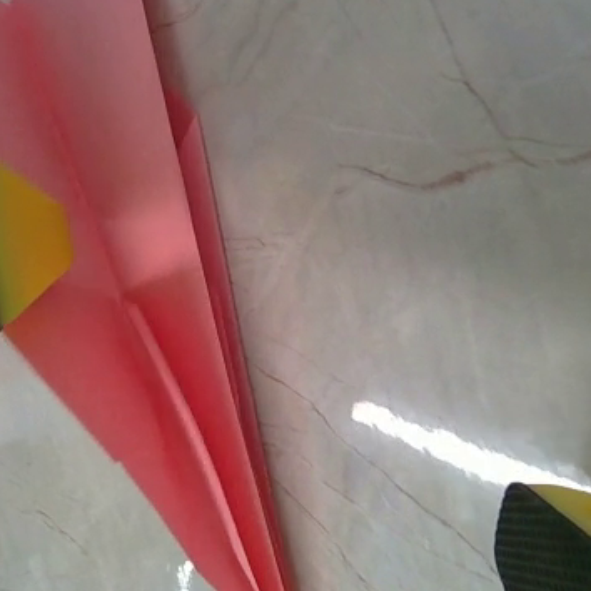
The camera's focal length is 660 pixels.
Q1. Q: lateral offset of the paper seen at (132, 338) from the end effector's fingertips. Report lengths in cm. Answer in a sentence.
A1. The side offset from the fingertips to the paper seen at (132, 338) works out to 2.6 centimetres left.

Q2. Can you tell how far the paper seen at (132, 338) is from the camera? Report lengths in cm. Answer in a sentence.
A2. The paper seen at (132, 338) has a depth from the camera of 17.6 centimetres.

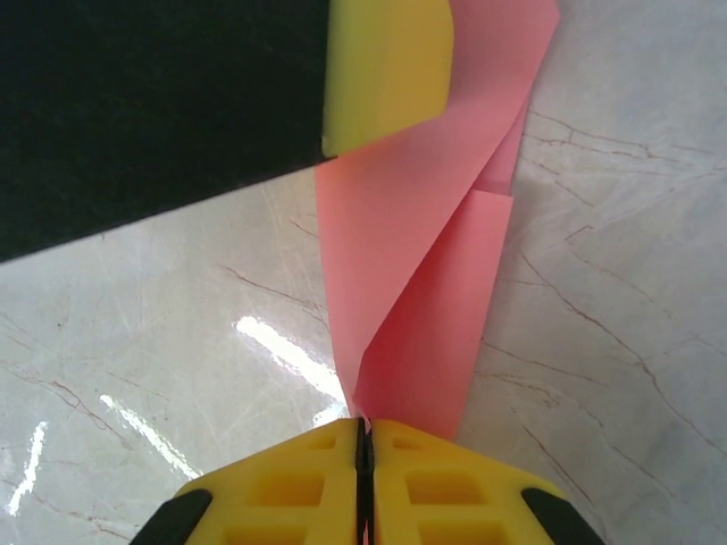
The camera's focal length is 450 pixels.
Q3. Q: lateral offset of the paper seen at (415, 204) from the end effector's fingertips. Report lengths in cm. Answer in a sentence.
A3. The side offset from the fingertips to the paper seen at (415, 204) works out to 1.0 centimetres right.

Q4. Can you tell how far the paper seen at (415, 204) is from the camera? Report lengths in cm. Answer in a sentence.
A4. The paper seen at (415, 204) has a depth from the camera of 9.1 centimetres.

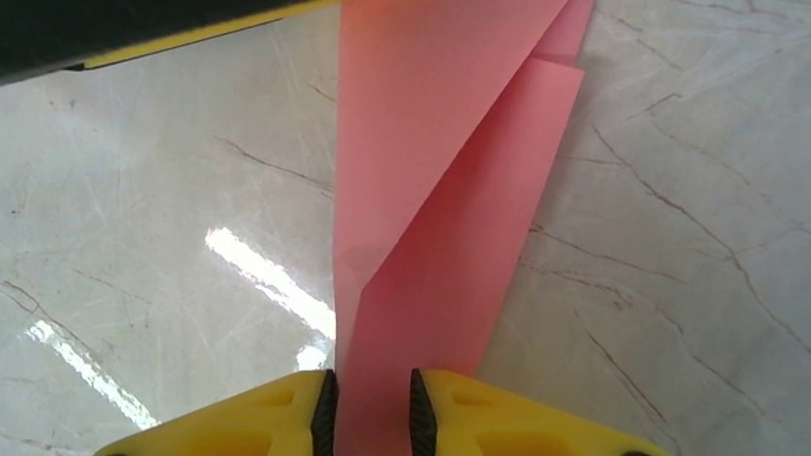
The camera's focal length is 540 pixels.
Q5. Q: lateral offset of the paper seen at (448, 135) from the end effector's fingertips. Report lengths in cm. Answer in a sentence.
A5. The side offset from the fingertips to the paper seen at (448, 135) works out to 1.3 centimetres right.

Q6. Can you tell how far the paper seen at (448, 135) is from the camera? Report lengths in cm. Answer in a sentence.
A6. The paper seen at (448, 135) has a depth from the camera of 9.4 centimetres.

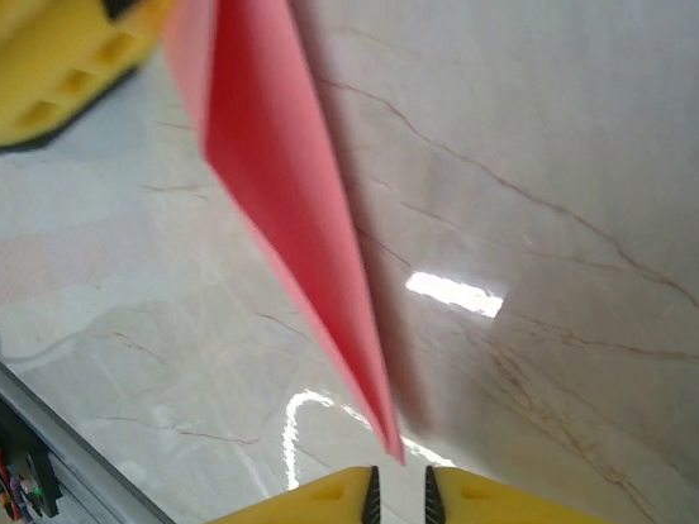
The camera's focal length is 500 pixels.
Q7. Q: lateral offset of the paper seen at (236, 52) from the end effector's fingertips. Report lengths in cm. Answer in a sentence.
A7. The side offset from the fingertips to the paper seen at (236, 52) works out to 3.3 centimetres left.

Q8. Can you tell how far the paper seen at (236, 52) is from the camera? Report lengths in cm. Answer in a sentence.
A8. The paper seen at (236, 52) has a depth from the camera of 9.7 centimetres.

